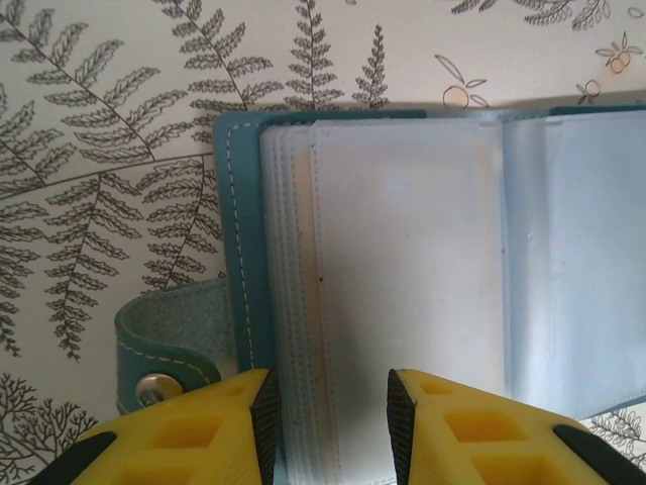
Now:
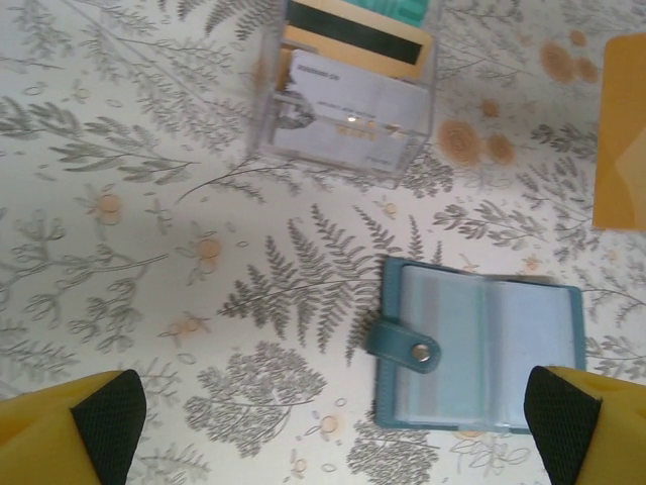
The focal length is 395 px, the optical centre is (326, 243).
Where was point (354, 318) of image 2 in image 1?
[150, 262]
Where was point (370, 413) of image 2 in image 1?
hidden
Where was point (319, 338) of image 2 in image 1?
[58, 327]
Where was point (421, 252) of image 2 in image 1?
[327, 62]
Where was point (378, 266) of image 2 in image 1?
[201, 118]
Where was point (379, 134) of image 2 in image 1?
out of view
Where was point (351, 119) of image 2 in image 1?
out of view
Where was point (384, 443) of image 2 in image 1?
out of view
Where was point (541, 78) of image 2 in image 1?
out of view
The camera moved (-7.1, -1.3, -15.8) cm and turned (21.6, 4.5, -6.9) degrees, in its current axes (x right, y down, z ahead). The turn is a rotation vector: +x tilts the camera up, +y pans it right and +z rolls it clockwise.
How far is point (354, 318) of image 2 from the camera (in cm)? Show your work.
Same point in image 1: (150, 262)
Lens distortion: small
Without the rotation = (150, 262) rotated by (-21.6, -4.5, 6.9) degrees = (83, 398)
Parallax in x = 83 - 354 = -271 px
Pixels from centre = 83 - 326 = -243 px
Depth = (focal length * move right - pixels from centre * move ahead) / parallax = (395 * (-7.1) - (-243) * (-15.8)) / (-271) = (-2804.5 - 3839.4) / (-271) = -6643.9 / (-271) = 24.5 cm
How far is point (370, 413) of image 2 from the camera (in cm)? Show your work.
Same point in image 1: hidden, so can't triangulate
Depth ≈ 23.4 cm
